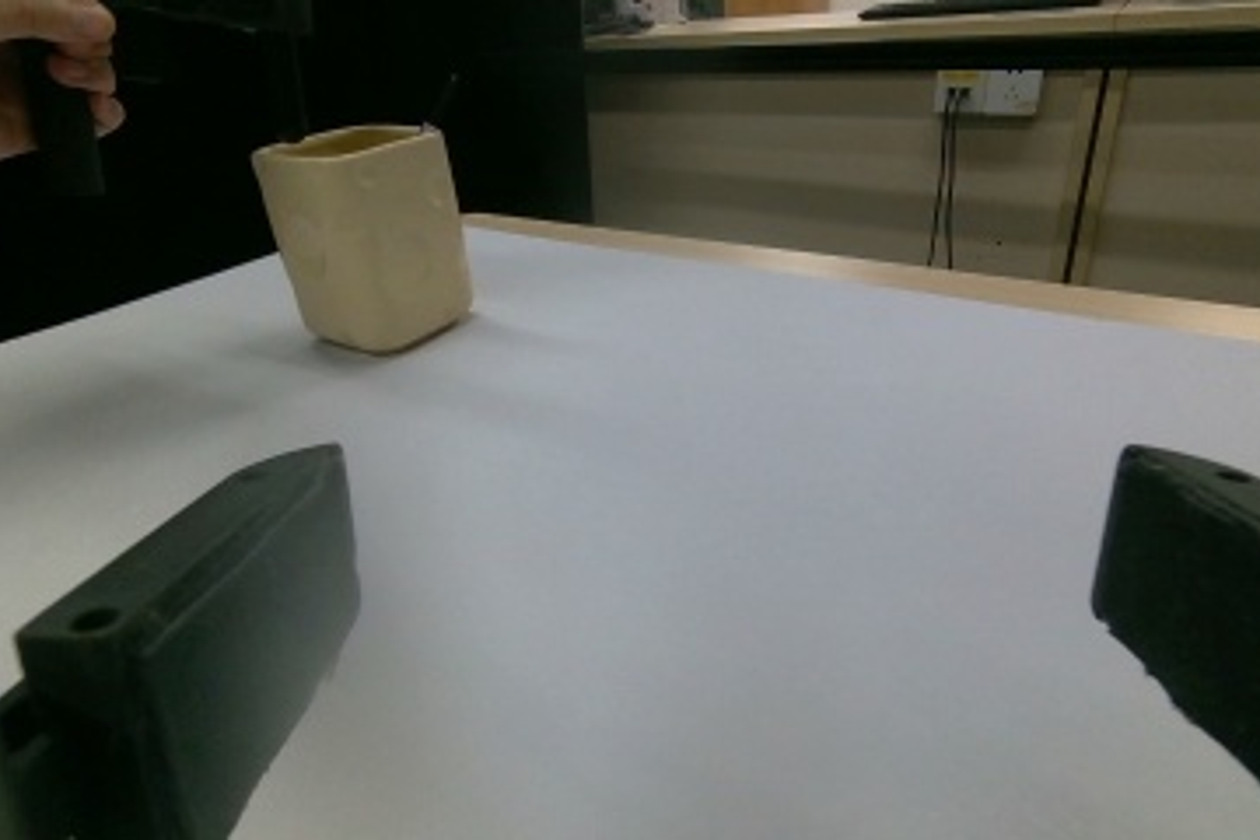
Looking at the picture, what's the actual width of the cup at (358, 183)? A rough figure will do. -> ~10 cm
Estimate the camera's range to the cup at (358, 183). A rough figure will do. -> ~37 cm
